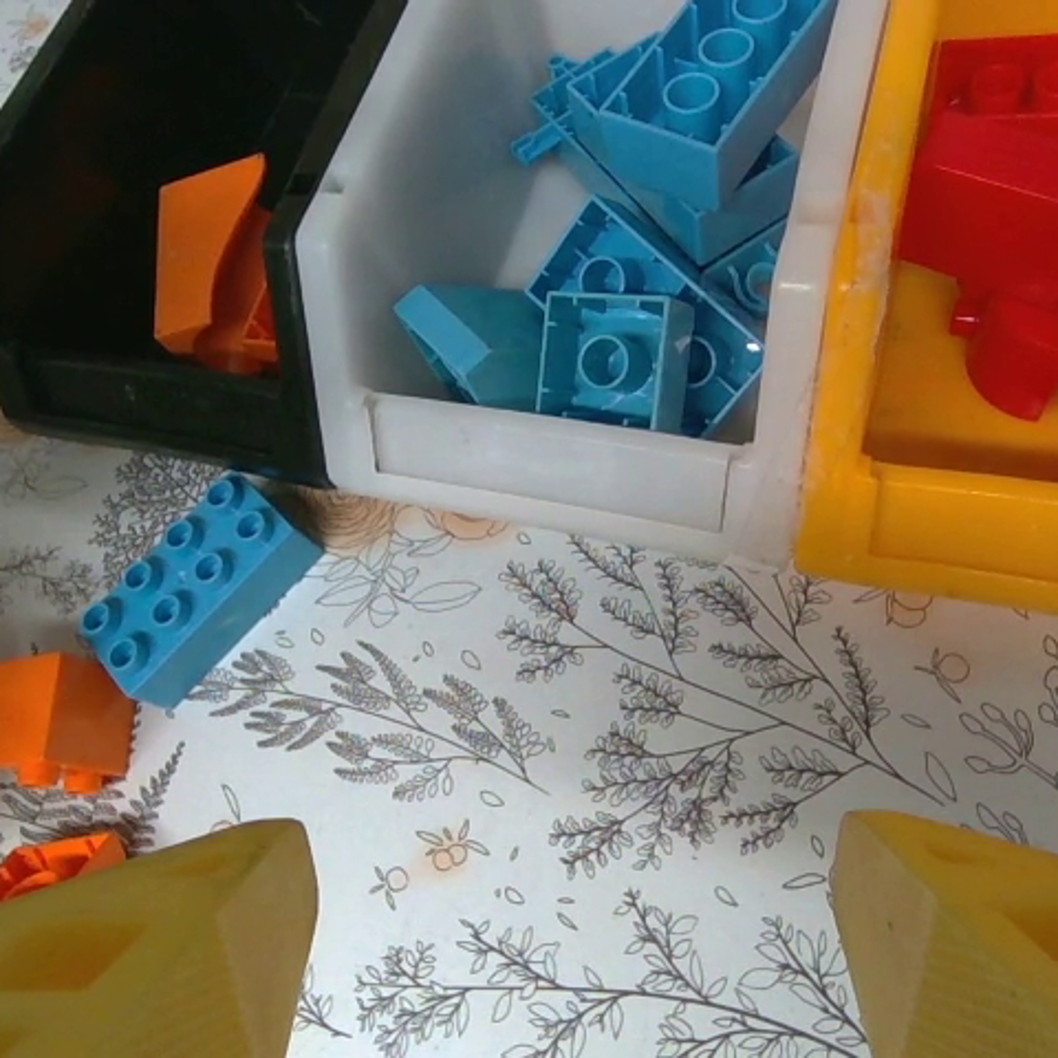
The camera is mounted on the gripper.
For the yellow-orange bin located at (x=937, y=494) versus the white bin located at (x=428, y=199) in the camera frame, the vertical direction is down.
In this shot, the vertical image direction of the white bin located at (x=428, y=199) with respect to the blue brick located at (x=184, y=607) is up.
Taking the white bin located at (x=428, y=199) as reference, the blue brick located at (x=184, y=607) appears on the left side in the photo.
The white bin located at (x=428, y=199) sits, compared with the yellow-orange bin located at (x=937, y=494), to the left in the photo.
